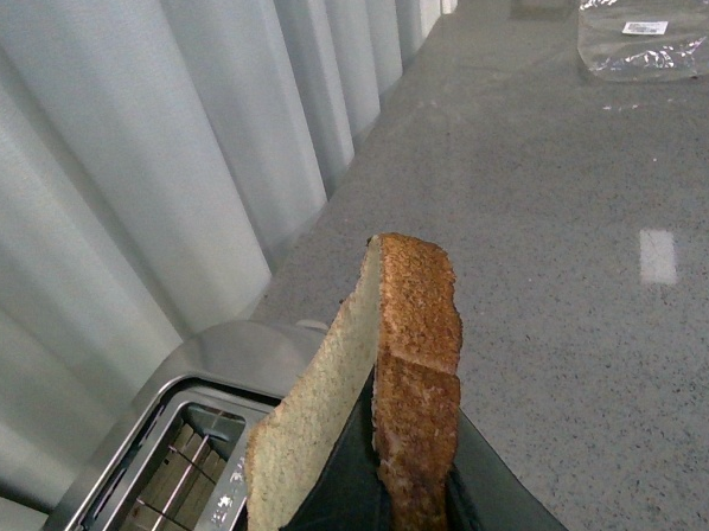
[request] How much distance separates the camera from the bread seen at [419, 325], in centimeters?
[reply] 8.2 centimeters
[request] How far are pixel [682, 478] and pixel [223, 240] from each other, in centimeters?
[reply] 41.4 centimeters
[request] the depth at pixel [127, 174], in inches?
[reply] 15.0 inches
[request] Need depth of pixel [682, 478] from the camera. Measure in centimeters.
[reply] 32.3 centimeters
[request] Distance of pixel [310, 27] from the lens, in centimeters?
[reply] 53.4 centimeters
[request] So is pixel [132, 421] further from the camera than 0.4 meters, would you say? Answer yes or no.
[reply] No
